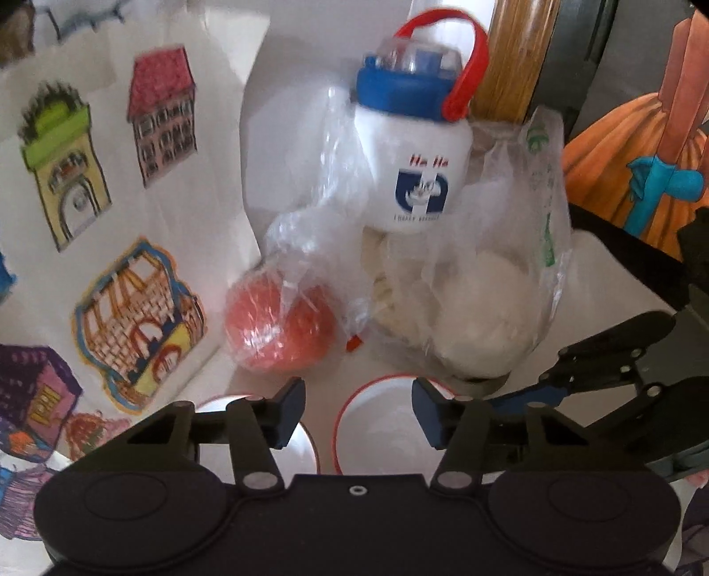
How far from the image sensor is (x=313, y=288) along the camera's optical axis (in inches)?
7.66

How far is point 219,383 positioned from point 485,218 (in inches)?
8.39

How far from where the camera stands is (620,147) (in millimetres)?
463

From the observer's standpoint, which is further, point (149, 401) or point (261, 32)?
point (149, 401)

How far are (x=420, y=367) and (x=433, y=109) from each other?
0.184 meters

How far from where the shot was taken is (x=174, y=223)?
0.153 m

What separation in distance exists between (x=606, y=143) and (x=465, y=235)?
59.3 centimetres

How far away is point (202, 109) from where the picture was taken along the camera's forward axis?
0.128 metres

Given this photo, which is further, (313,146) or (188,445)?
(313,146)

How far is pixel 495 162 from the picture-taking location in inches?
7.97

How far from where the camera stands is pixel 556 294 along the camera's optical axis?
0.197 m

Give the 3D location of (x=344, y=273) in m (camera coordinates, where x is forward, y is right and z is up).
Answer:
(0.212, -0.008, 0.021)

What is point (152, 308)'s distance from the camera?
0.525 ft

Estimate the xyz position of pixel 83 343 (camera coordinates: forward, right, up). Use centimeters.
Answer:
(12.0, -13.4, -1.8)

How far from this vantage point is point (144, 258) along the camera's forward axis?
0.468 feet

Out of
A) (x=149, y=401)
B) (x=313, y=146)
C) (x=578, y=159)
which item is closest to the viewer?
(x=149, y=401)

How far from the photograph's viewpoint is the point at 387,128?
20.6 centimetres

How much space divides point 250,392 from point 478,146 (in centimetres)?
25.1

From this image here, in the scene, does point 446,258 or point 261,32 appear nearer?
point 261,32

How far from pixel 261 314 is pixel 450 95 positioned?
0.186 metres

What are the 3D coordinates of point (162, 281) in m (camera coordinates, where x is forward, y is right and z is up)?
(0.161, -0.108, 0.014)

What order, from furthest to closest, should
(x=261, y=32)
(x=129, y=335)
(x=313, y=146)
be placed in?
(x=313, y=146) > (x=129, y=335) > (x=261, y=32)

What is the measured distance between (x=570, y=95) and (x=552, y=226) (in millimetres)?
499
